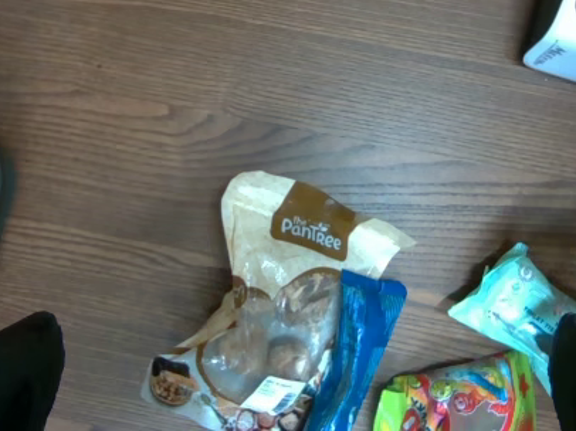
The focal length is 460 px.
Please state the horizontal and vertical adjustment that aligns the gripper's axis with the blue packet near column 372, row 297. right by 6.0 cm, down by 18.2 cm
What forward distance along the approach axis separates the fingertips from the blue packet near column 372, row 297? about 22.6 cm
